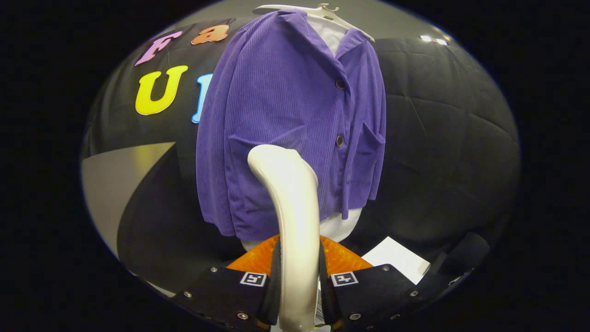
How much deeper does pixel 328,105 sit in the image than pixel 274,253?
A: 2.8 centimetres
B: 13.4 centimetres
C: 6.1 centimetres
B
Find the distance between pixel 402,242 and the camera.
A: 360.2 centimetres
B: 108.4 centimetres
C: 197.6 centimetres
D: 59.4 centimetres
D
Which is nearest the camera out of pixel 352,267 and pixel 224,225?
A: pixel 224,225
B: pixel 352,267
B
